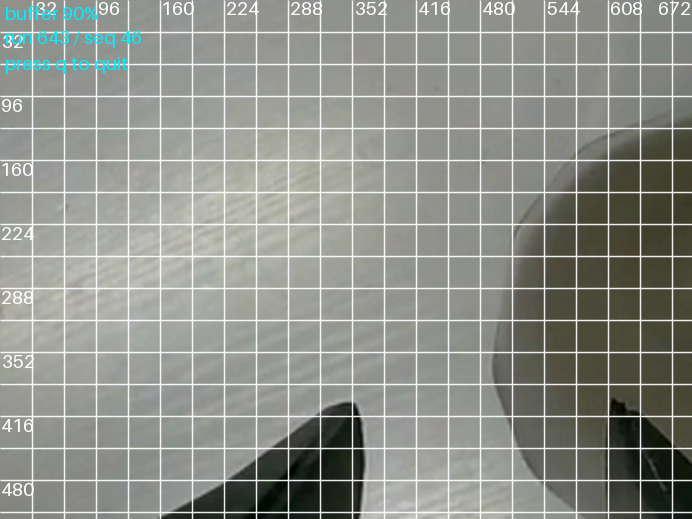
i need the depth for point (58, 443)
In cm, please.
32.2
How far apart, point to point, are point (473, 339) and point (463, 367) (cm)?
0.9
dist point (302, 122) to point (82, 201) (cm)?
7.3
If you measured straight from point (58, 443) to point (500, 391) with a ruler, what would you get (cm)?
14.2
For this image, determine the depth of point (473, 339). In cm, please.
28.2
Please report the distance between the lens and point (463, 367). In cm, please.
28.3
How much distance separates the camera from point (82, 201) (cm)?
31.2
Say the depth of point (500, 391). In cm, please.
27.9
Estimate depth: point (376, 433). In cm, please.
29.2
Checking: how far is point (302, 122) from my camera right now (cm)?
29.1
